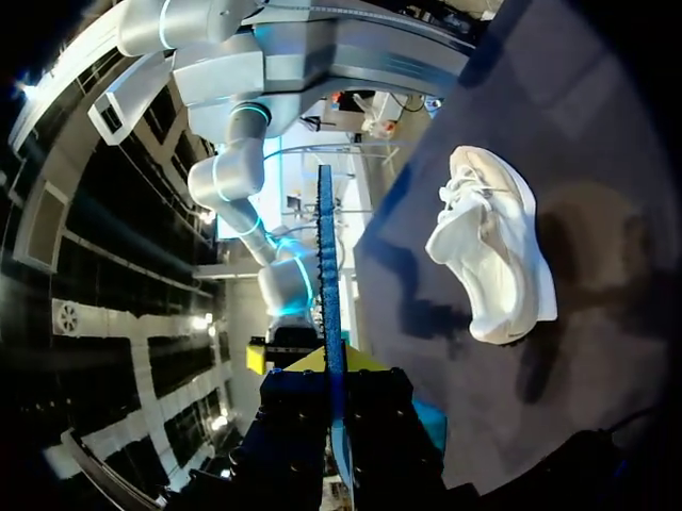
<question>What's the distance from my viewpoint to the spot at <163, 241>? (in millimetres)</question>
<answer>Around 4613 millimetres.</answer>
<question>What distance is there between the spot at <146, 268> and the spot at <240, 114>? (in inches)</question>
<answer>223.1 inches or so.</answer>
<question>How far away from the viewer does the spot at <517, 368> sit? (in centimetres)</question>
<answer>22.8 centimetres, roughly.</answer>
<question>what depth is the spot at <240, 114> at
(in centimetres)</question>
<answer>Somewhere near 48.2 centimetres.</answer>
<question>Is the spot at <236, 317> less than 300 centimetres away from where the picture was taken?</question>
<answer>Nope.</answer>
